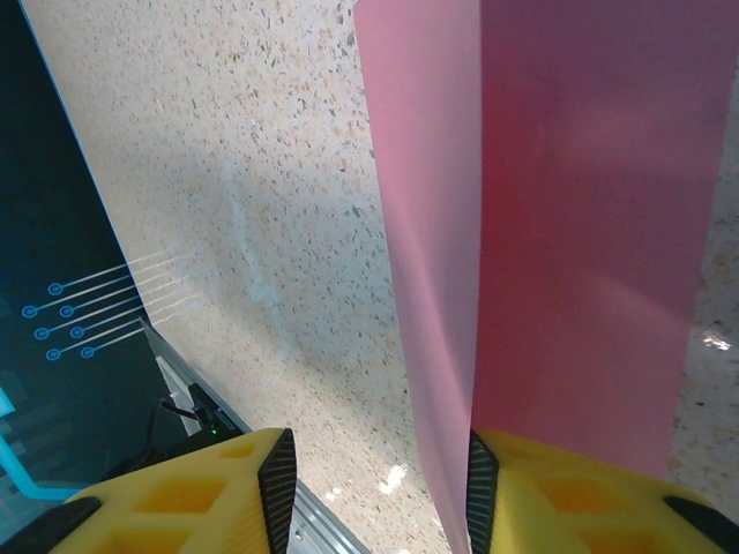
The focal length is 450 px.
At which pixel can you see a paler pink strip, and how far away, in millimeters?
(427, 231), 145 millimeters

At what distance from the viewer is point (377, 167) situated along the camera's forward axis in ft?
0.50

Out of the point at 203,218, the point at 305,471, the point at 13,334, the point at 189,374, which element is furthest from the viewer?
the point at 13,334

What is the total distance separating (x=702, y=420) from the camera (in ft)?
0.34

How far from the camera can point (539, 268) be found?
0.12 metres

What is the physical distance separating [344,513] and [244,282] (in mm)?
180

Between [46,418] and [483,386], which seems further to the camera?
[46,418]

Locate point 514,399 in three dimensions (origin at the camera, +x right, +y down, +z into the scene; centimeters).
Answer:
(4.6, 3.8, 14.6)

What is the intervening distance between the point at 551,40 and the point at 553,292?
6.0cm

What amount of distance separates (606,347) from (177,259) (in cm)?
37.2

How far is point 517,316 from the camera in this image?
0.433 feet

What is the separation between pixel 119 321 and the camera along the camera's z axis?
2.296 feet

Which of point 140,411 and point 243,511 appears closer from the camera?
point 243,511

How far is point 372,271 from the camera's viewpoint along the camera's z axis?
7.06 inches

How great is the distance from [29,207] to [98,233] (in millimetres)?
87

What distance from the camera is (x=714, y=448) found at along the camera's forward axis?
10.3 centimetres

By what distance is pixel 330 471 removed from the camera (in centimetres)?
31.1

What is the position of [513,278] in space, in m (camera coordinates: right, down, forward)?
(0.040, -0.001, 0.128)
